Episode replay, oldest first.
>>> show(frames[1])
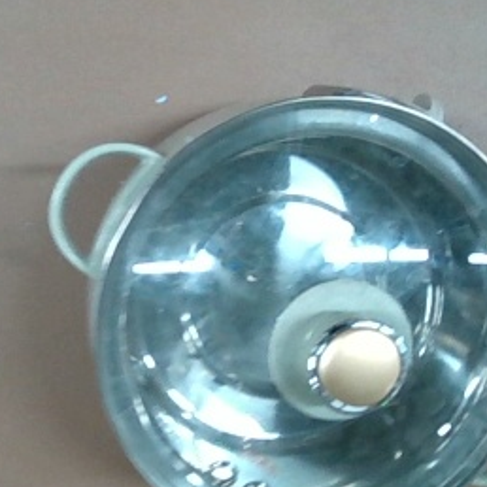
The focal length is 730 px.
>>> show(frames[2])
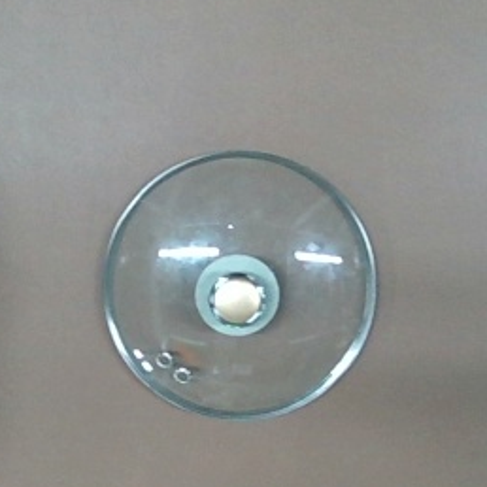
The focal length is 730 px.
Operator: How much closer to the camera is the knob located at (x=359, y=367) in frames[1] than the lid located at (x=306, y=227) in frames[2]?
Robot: 31.9cm.
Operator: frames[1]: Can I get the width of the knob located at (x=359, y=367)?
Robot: Roughly 3.8cm.
